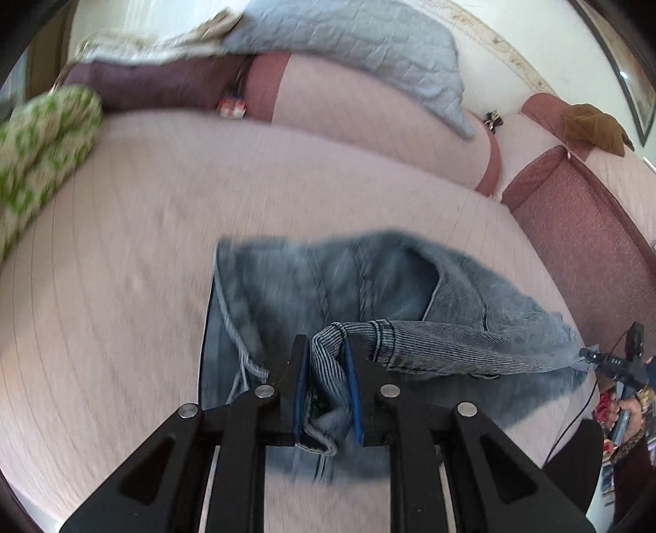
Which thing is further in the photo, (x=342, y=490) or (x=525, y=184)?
(x=525, y=184)

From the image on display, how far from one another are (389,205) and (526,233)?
667 mm

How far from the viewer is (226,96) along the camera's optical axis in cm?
43.7

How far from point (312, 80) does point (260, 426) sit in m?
0.61

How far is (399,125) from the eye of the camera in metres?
0.52

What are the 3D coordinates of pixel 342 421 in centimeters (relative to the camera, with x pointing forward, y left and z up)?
(10.1, -0.7, -6.7)

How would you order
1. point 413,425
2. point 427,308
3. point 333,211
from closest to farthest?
point 413,425 < point 427,308 < point 333,211

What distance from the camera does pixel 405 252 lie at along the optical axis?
194mm

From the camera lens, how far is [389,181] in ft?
1.48

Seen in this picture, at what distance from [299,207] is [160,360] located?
0.24m

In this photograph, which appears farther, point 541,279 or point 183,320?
point 541,279

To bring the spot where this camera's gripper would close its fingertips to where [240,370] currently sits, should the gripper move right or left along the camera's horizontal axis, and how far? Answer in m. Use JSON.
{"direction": "left", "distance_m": 0.055}

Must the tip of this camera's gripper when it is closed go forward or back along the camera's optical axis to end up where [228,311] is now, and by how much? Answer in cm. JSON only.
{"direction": "forward", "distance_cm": 2.3}

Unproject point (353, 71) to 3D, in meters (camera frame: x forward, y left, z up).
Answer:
(0.446, -0.062, 0.476)

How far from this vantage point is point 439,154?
22.64 inches

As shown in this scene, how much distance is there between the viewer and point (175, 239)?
21.6cm

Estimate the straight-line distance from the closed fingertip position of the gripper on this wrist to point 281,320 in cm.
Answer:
3.9

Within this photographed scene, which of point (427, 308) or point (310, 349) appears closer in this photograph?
point (310, 349)

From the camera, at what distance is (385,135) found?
53.8 cm

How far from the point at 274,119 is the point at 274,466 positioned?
0.61 m

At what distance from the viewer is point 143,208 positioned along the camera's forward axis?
22.4 centimetres

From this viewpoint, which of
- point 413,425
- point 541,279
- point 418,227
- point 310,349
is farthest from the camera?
point 541,279

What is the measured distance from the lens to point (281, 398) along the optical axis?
73 millimetres

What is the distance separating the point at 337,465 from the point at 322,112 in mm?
613

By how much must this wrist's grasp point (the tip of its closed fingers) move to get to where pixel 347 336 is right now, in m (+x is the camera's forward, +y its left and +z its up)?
(-0.015, -0.010, 0.006)

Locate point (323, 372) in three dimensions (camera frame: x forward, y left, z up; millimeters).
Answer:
(107, 2, -44)

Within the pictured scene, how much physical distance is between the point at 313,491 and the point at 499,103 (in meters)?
1.21
